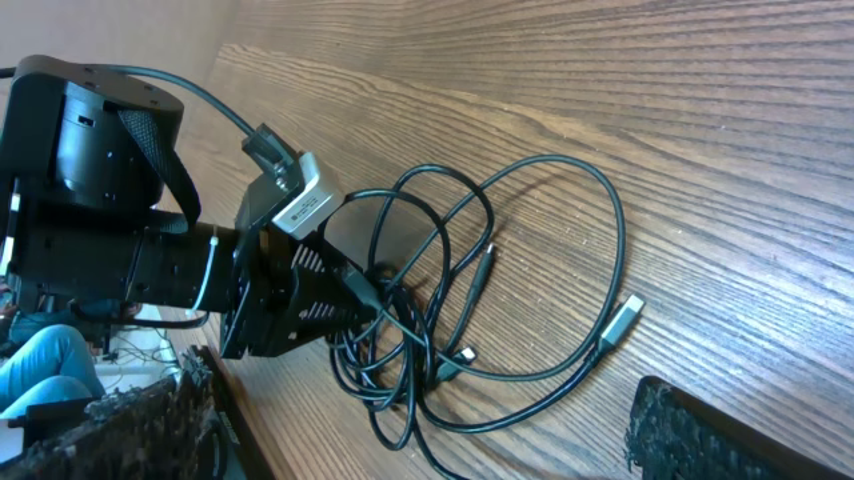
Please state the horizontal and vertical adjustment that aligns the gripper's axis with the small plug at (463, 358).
Right 2.5 centimeters; down 11.6 centimeters
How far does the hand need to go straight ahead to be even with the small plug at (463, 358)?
15.2 centimeters
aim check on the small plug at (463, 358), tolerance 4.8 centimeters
No
